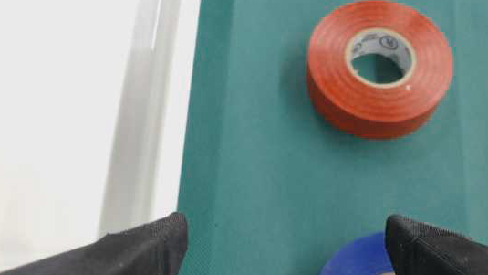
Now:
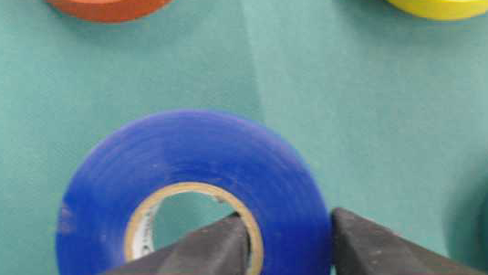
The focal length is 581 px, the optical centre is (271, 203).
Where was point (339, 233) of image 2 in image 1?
on the gripper
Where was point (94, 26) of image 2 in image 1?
[351, 138]
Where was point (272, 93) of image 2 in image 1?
[476, 216]
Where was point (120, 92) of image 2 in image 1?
[362, 188]
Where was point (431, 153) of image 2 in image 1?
out of view
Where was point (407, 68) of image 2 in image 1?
out of view
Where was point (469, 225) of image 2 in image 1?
out of view
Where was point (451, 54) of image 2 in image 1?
out of view
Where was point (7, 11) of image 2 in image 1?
[291, 113]
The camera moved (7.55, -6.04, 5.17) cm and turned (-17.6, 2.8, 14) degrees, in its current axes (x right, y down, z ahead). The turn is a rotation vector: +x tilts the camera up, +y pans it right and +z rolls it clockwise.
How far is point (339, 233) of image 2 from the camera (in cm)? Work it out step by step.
Match in image 1: it moves with the camera, so can't triangulate
Estimated depth: about 13.3 cm
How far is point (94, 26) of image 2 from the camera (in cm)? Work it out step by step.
Match in image 1: (351, 138)
Lens distortion: small
Corrected for the turn = (351, 138) rotated by (17.6, -2.8, -14) degrees = (286, -69)
Parallax in x = 286 - 94 = 192 px
Pixels from centre = 286 - 271 = 15 px
Depth = (focal length * move right - pixels from centre * move ahead) / parallax = (581 * 7.55 - 15 * 5.17) / 192 = (4386.55 - 77.55) / 192 = 4309 / 192 = 22.4 cm
